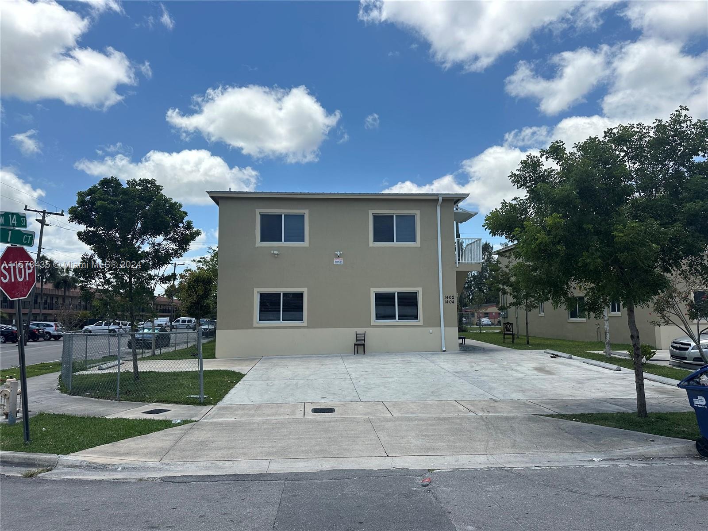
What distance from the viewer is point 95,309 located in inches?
505

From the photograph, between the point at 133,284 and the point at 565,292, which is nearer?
the point at 565,292

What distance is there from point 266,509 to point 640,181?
8309mm

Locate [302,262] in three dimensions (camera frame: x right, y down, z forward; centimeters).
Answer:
(-198, -11, 1834)

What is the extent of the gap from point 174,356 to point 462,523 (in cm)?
1576

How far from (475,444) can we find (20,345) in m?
6.93

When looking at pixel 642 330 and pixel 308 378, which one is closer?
pixel 308 378

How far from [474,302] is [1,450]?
1875 inches

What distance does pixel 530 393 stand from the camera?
1141cm

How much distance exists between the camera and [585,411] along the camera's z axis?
9633 mm

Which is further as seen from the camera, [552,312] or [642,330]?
[552,312]

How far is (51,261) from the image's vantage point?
193ft

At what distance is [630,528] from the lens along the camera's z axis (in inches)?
176

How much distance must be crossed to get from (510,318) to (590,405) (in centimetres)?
2691

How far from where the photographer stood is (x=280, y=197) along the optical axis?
18.3 metres

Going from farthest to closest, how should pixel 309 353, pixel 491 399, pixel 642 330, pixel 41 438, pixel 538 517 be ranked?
pixel 642 330, pixel 309 353, pixel 491 399, pixel 41 438, pixel 538 517

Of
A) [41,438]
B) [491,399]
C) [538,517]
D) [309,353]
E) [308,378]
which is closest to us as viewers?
[538,517]

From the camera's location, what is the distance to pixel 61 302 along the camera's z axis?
70.6 m

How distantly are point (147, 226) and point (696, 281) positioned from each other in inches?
532

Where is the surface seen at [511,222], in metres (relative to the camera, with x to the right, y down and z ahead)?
(3.26, -0.89, 9.98)

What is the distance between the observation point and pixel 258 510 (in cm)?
494

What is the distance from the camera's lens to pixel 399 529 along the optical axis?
4.46 metres

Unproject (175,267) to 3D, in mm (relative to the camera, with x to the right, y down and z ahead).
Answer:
(-5407, 47, 14578)
